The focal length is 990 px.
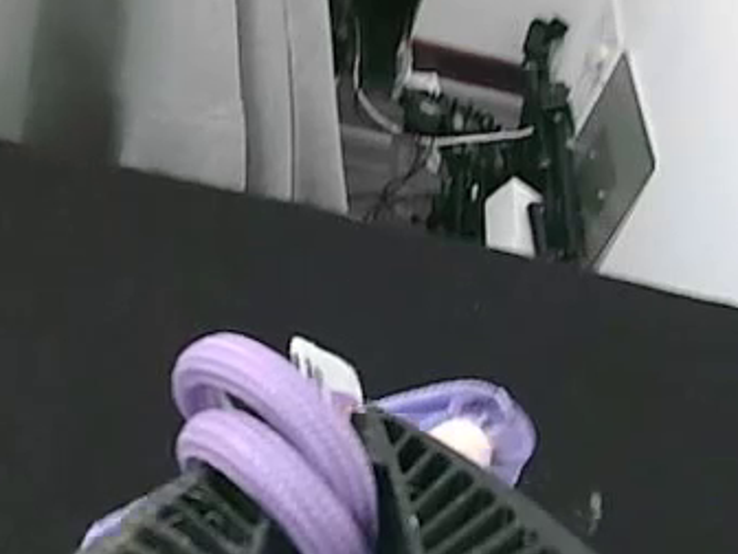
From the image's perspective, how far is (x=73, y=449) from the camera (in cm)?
45.8

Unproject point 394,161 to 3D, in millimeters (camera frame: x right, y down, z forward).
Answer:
(45, -203, 1737)

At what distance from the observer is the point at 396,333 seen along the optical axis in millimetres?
540

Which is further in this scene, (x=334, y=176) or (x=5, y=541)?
(x=334, y=176)

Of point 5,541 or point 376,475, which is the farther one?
point 5,541

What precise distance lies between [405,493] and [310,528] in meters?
0.011

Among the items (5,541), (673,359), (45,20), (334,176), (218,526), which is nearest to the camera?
(218,526)

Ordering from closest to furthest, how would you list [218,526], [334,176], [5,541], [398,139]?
[218,526], [5,541], [334,176], [398,139]

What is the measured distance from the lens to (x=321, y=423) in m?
0.122

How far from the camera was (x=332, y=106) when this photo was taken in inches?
33.83

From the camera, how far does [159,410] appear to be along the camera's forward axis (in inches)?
18.89

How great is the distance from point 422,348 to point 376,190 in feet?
3.815

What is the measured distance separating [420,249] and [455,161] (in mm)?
1135

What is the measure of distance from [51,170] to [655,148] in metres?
0.903

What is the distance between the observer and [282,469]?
0.116m

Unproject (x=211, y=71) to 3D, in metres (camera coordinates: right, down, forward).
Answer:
(-0.117, -0.154, 0.745)

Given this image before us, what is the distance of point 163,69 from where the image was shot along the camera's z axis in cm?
74.6

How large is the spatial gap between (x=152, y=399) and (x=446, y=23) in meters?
1.498

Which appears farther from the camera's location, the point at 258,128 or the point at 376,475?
the point at 258,128

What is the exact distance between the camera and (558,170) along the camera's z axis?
154.5 cm

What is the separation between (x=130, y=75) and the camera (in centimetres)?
75.6

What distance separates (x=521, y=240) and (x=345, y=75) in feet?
2.006

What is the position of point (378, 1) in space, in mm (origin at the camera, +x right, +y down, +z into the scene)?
(20, -543, 1944)
